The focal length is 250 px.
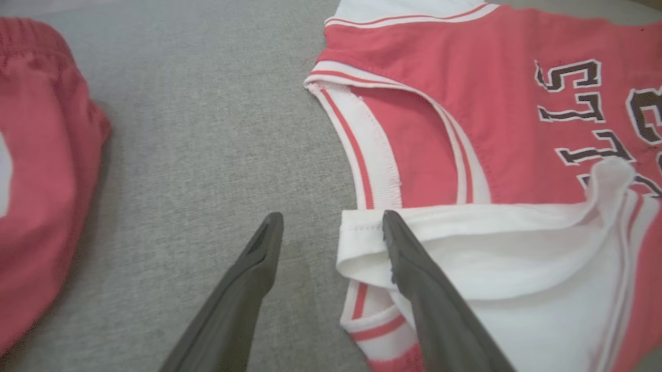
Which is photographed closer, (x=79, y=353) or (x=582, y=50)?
(x=79, y=353)

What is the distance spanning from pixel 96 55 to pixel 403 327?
265mm

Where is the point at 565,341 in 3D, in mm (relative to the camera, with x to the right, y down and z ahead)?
(86, 60, 86)

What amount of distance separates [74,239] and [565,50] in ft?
1.038

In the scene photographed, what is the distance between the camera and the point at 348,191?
4.95 inches

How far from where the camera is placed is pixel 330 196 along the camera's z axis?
0.124 metres

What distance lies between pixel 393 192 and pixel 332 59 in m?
0.101

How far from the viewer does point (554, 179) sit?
5.02 inches

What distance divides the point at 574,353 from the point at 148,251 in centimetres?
16.9

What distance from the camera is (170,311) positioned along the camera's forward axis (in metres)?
0.096

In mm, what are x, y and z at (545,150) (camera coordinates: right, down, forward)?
(121, -16, 137)

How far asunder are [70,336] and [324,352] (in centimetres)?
9.6

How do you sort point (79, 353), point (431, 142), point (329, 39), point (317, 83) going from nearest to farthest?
point (79, 353) → point (431, 142) → point (317, 83) → point (329, 39)

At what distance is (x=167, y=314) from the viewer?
0.095 m

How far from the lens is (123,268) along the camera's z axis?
10.2cm

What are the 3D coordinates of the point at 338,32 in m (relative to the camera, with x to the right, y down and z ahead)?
(0.007, -0.109, 0.186)

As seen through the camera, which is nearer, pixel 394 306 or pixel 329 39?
pixel 394 306

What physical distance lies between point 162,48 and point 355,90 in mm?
150

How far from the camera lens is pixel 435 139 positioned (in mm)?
141

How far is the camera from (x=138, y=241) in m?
0.108

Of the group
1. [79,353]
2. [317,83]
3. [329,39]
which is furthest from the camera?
[329,39]

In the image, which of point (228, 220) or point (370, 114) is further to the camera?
point (370, 114)

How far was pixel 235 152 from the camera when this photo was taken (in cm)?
13.4
